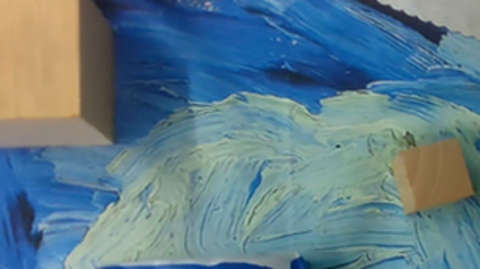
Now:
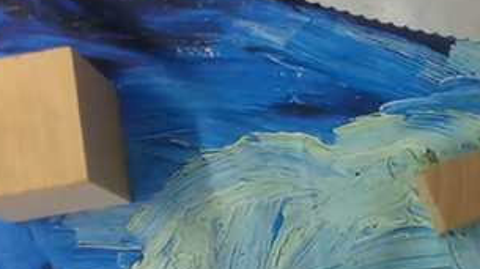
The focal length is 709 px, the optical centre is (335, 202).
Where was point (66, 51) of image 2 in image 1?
out of view
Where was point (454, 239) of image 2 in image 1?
[420, 220]
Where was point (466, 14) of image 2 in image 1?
[461, 8]
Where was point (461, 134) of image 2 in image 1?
[441, 122]
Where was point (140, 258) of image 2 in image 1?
[116, 200]
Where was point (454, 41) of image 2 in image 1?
[445, 32]
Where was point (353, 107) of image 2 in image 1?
[341, 81]
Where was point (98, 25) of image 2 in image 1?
out of view
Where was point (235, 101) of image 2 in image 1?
[227, 59]
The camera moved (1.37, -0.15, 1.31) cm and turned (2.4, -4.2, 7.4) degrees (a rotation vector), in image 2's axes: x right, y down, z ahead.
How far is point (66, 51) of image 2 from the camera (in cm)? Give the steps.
Same point in image 1: out of view, so can't triangulate
Estimated depth ≈ 30.0 cm
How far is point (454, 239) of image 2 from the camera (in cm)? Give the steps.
Same point in image 1: (420, 220)
Lens distortion: small
Without the rotation = (420, 220) rotated by (-2.4, 4.2, -7.4) degrees = (477, 235)
Parallax in x = 477 - 454 = 23 px
Pixels from centre = 477 - 335 = 142 px
Depth = (focal length × move right - pixels from centre × move ahead) / parallax = (709 × 1.37 - 142 × 1.31) / 23 = (971.33 - 186.02) / 23 = 785.31 / 23 = 34.1 cm
